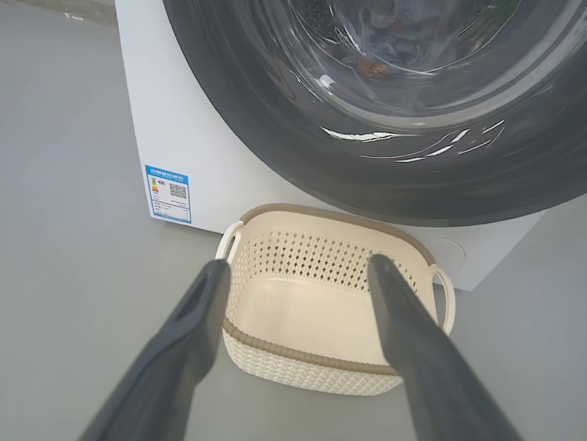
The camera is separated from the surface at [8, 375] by forty-two centimetres.
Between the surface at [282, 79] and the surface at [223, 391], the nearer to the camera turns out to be the surface at [282, 79].
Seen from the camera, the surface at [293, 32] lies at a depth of thirty-eight centimetres.
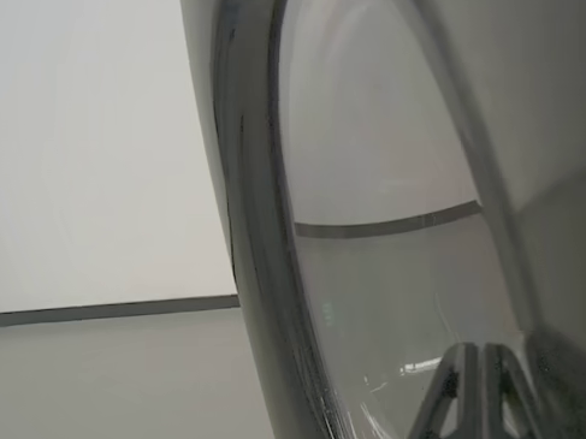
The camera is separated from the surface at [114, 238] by one hundred thirty-seven centimetres.
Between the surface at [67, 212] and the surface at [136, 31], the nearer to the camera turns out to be the surface at [136, 31].
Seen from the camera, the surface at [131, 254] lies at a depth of one hundred thirty-five centimetres.
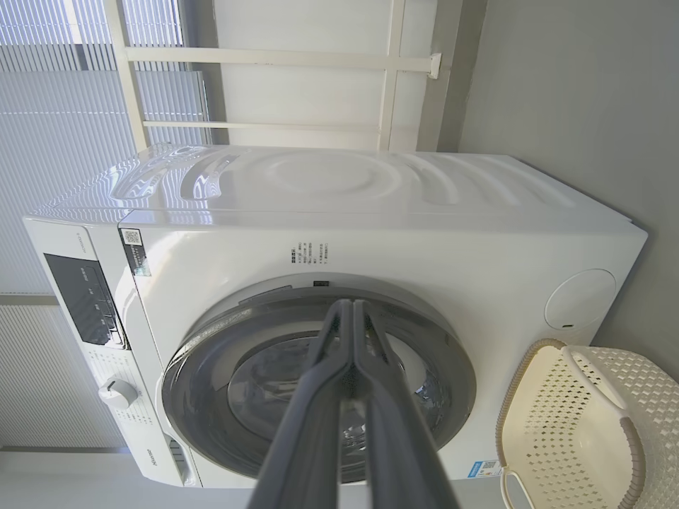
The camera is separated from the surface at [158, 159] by sixty-one centimetres.
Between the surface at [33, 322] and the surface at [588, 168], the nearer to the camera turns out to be the surface at [588, 168].
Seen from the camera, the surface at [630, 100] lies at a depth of forty-eight centimetres.
